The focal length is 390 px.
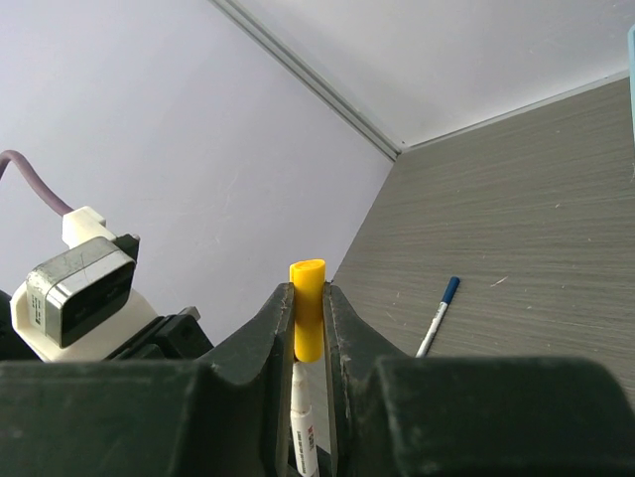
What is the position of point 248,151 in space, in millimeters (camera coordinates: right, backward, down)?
(-140, -859, -201)

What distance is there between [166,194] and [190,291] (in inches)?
8.02

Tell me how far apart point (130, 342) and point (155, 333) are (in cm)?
1.5

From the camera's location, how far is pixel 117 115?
0.746 m

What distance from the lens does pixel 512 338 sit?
17.46 inches

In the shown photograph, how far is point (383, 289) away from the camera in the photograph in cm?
70.2

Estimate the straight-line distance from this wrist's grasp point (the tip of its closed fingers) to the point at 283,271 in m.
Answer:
0.743

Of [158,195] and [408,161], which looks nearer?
[158,195]

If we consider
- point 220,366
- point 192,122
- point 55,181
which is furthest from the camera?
point 192,122

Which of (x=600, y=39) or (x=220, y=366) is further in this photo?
(x=600, y=39)

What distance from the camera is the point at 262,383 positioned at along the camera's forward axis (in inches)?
2.46

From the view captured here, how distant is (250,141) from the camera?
33.87 inches

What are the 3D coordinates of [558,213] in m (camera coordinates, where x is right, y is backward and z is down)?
(0.312, -0.490, -0.038)

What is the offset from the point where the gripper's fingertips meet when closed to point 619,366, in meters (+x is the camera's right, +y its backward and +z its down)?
(0.277, -0.196, 0.092)

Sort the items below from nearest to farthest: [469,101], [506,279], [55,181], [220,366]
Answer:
[220,366]
[506,279]
[55,181]
[469,101]

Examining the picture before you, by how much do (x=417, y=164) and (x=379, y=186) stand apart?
0.503 ft

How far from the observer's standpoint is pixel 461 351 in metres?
0.490

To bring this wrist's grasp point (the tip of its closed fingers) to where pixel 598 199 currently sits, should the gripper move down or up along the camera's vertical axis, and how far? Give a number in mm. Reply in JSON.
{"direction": "up", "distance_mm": 70}

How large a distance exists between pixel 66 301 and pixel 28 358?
3.14 inches

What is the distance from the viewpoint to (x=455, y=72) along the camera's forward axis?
0.706m

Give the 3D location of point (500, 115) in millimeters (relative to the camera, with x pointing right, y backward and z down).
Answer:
(353, -724, -238)

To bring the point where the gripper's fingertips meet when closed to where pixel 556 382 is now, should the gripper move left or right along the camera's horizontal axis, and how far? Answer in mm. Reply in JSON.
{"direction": "right", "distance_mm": 23}

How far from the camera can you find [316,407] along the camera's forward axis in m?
0.662

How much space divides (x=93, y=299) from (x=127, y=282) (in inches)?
0.86

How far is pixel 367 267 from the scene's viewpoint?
78.9 cm

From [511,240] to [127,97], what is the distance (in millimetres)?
726

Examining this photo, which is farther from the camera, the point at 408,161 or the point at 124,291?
the point at 408,161
